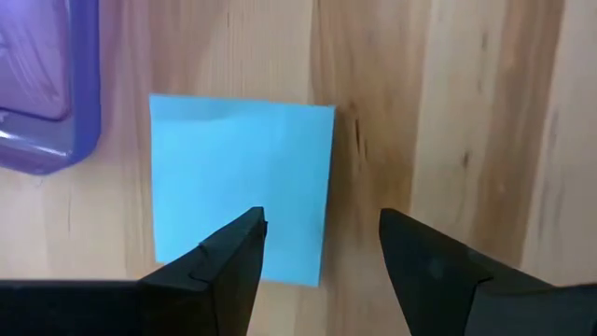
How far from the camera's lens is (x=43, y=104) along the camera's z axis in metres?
0.148

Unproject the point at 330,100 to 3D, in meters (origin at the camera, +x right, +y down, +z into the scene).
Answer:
(0.013, -0.030, 0.128)

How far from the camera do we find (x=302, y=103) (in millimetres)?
130

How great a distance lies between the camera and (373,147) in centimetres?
12.8

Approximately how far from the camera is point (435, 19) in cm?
11.7

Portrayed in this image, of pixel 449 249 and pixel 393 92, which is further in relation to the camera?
pixel 393 92

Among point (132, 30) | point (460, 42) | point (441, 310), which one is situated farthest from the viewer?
point (132, 30)

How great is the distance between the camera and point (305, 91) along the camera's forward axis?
0.425 ft

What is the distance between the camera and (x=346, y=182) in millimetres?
132

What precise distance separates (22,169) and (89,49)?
0.072m

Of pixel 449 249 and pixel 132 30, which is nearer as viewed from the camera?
pixel 449 249

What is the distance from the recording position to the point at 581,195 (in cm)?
11.7

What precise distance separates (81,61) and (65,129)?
0.113 feet

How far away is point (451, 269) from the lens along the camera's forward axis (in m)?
0.064

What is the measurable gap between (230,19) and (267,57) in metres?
0.023

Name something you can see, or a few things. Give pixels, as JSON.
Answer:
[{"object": "light-blue notepad", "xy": [241, 198]}]

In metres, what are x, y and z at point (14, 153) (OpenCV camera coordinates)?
(-0.148, -0.009, 0.154)

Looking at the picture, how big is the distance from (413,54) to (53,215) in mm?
196
